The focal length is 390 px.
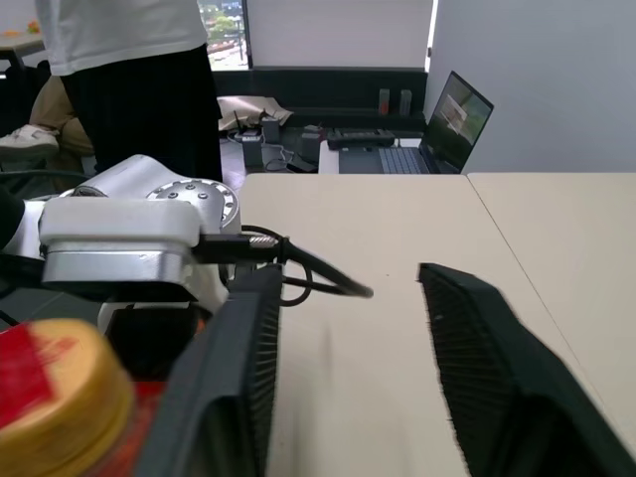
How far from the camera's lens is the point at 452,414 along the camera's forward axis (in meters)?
0.081

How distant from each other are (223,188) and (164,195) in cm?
3.3

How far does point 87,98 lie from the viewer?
91.4 centimetres

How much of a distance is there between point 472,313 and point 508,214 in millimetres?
550

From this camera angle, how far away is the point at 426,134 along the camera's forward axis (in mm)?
1030

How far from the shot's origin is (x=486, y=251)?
0.493 m

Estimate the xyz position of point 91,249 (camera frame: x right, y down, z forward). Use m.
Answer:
(-0.071, 0.004, 0.127)

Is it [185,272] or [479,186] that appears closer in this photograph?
[185,272]

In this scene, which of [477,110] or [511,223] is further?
[477,110]

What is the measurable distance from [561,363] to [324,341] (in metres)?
0.322

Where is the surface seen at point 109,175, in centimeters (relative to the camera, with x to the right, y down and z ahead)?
(-11.2, -3.5, 21.7)

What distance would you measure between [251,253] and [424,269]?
0.084 meters

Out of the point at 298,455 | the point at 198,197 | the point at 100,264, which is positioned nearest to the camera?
the point at 100,264

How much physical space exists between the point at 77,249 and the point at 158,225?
0.089 ft

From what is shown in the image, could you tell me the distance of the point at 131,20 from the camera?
89.5 cm

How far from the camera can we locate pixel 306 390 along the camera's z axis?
1.101 ft

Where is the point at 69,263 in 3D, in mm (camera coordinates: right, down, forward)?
(-77, 8, 125)

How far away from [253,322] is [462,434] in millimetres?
46

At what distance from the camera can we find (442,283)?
87mm

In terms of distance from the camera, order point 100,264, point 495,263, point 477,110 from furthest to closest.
point 477,110
point 495,263
point 100,264

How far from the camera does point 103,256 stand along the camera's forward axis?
125 millimetres

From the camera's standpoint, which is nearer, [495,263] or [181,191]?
[181,191]

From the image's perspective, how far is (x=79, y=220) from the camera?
0.422 feet
